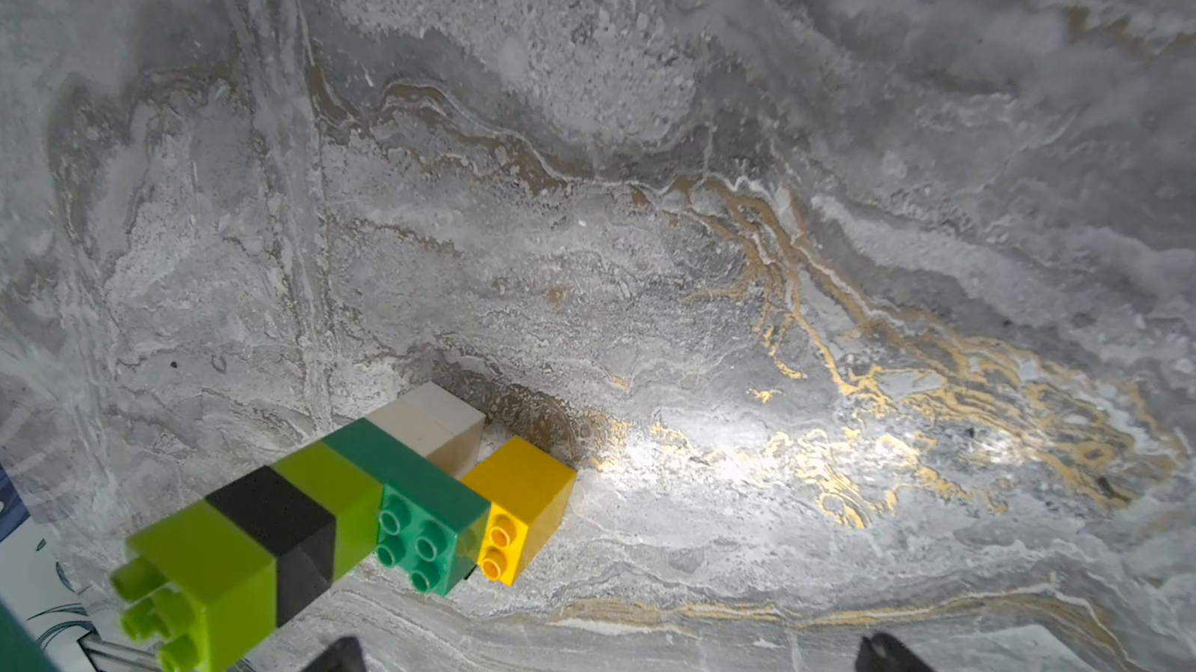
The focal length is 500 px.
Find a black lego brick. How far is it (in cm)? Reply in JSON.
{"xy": [278, 515], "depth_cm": 15.3}
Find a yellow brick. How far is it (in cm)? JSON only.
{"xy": [524, 481], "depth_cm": 19.8}
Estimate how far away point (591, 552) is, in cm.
22.4
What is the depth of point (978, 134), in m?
0.13
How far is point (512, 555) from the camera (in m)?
0.19
